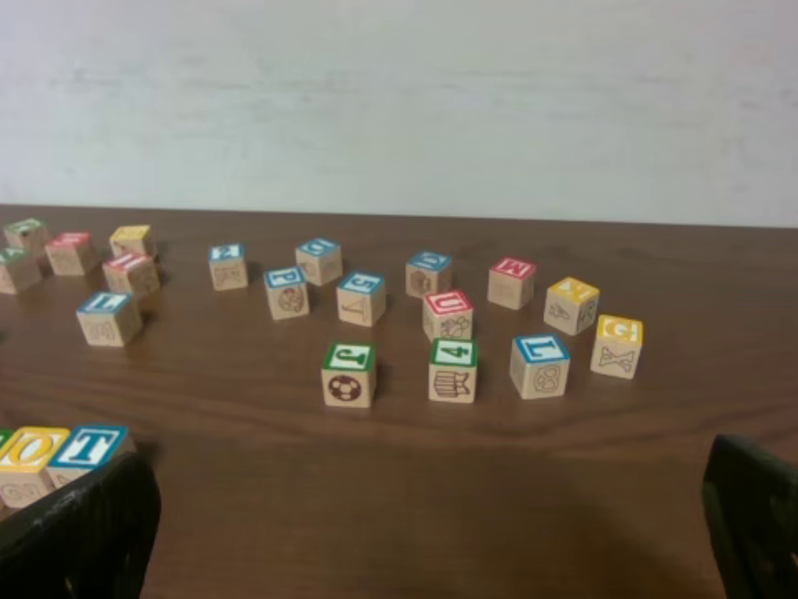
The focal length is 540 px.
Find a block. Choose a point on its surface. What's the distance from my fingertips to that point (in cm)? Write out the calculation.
Where the fingertips would meet: at (417, 495), depth ~ 9.5 cm
Block: at (541, 360), depth ~ 34.7 cm
Ahead = object depth - fingertip depth = 34.7 - 9.5 = 25.2 cm
Right of the fingertips ~ 7.9 cm
Down from the fingertips ~ 0.6 cm
Straight-line distance = sqrt(ahead**2 + right**2 + down**2) = sqrt(25.2**2 + 7.9**2 + 0.6**2) = 26.4 cm
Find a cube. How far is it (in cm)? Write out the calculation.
Pixel: (620, 331)
Edges: (612, 374), (623, 318)
Apparent size = sqrt((623 - 612)**2 + (374 - 318)**2) = 57 px
True size ~ 4.0 cm
Depth = focal length * true size / apparent size = 540 * 4.0 / 57 = 37.9 cm
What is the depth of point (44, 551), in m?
0.067
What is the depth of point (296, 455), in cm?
32.0
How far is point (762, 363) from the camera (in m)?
0.395
